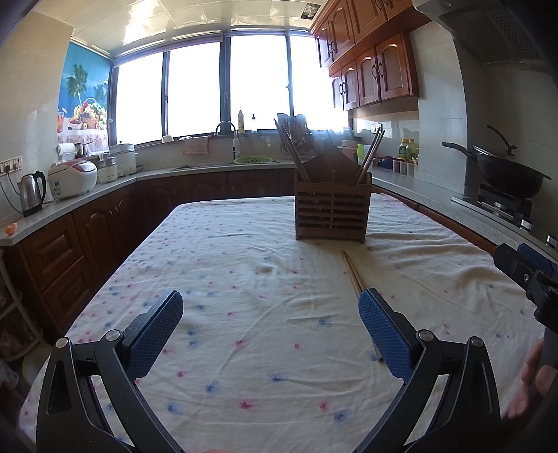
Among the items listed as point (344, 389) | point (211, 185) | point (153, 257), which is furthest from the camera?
point (211, 185)

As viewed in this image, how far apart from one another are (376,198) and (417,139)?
0.843m

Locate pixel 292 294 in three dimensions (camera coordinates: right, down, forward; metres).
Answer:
(0.031, 0.084, 0.269)

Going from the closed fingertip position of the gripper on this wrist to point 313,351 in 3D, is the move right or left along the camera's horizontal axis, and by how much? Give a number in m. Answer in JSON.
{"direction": "right", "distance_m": 0.044}

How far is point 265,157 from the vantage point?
188.0 cm

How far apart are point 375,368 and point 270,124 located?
2163mm

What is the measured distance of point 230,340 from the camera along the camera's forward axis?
19.7cm

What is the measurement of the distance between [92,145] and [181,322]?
2.243 metres

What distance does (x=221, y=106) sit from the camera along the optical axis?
73.78 inches

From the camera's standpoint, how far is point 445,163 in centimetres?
70.6

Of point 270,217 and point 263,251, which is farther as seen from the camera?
point 270,217

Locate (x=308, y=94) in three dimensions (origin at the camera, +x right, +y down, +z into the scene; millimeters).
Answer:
(419, -1398, 1902)

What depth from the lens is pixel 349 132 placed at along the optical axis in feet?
6.309

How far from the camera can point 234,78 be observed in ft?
5.872

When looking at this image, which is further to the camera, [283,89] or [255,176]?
[283,89]

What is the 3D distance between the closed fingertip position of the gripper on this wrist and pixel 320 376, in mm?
108

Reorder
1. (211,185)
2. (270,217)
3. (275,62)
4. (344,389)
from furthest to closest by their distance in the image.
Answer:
1. (275,62)
2. (211,185)
3. (270,217)
4. (344,389)

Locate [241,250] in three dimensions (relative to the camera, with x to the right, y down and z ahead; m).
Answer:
(-0.048, 0.038, 0.384)

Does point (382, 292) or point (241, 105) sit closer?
point (382, 292)

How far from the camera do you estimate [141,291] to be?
26.5cm

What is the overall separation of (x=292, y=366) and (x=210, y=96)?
231.2 centimetres

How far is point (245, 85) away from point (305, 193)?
6.622ft

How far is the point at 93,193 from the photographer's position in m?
0.917

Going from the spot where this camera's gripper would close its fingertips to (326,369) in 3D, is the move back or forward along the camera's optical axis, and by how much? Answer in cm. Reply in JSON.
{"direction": "forward", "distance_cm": 3.0}

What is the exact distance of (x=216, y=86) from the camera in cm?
180.4

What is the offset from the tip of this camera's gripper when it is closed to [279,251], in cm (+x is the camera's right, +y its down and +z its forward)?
(2.0, 0.6, 25.0)

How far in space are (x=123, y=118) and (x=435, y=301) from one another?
275.9 cm
